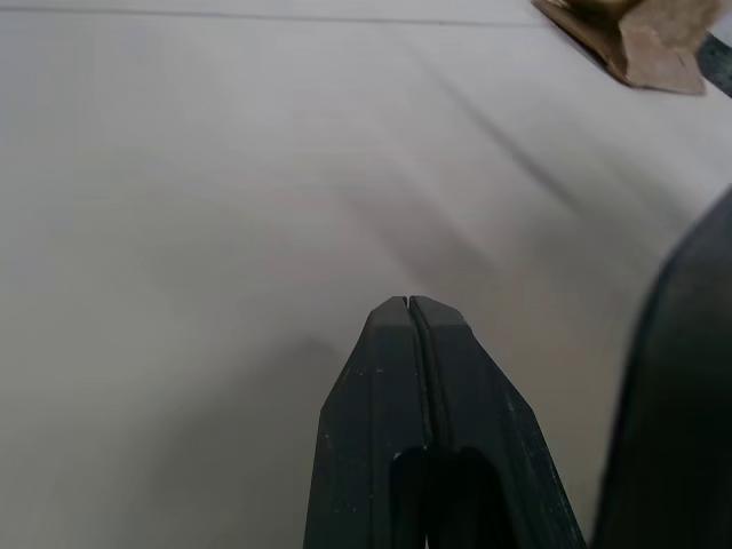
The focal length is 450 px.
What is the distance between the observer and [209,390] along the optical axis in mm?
93

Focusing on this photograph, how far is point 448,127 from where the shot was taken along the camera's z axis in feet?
0.68

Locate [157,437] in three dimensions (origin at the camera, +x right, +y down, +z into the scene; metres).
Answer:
(-0.040, 0.031, 0.085)

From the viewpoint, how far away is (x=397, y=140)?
183mm

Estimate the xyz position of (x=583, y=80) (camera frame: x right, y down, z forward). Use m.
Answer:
(0.164, -0.148, 0.335)

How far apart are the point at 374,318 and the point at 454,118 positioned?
0.537 feet

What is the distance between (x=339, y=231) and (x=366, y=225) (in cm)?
1.1

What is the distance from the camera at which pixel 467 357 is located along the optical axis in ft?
0.23

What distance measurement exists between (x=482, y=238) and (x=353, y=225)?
0.05m

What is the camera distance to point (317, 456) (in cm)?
6.1

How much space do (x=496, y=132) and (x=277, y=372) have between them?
17.9 centimetres

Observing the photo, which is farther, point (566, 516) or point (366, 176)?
point (366, 176)

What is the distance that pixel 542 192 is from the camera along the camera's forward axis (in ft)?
0.69

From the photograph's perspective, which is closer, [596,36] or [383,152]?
[383,152]

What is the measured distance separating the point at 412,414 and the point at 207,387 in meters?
0.05

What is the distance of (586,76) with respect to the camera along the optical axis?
34.2 cm

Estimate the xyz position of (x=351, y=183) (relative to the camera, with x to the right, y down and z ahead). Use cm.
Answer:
(-0.5, -3.2, 15.5)

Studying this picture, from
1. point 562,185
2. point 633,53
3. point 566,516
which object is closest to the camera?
point 566,516

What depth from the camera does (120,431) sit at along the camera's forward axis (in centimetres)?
8.4

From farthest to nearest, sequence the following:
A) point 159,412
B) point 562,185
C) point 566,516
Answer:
1. point 562,185
2. point 159,412
3. point 566,516

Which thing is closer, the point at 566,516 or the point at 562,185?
the point at 566,516

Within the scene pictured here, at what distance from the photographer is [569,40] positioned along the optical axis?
37.7 centimetres

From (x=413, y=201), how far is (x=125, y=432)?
0.381ft
